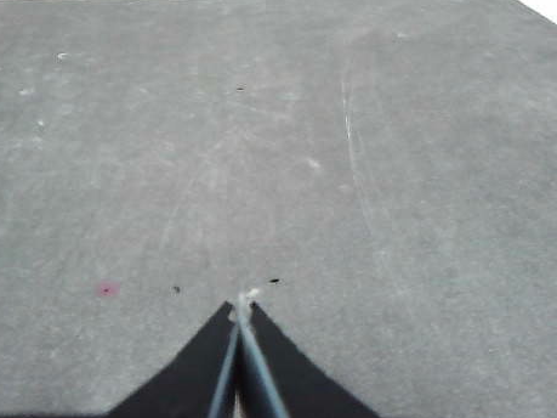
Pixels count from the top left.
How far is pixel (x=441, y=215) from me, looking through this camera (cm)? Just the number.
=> 35.2
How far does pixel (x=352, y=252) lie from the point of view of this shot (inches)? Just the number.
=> 12.6
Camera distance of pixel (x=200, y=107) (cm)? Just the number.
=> 45.5
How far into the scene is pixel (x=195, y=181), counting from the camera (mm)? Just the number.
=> 369
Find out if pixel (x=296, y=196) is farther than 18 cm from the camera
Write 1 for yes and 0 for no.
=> 1
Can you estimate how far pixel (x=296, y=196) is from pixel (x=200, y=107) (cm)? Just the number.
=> 14.3
